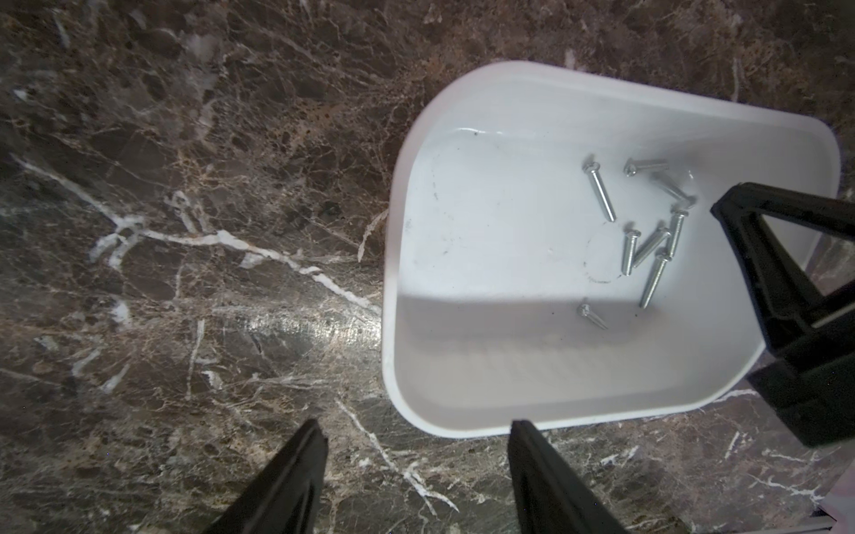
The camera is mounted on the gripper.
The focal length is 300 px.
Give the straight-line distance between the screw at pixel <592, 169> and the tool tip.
Around 17.9cm to the screw at pixel <592, 169>.
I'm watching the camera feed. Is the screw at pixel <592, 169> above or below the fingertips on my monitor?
The screw at pixel <592, 169> appears above the fingertips in the picture.
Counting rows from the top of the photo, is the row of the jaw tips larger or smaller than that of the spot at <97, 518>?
The row number is smaller for the jaw tips.
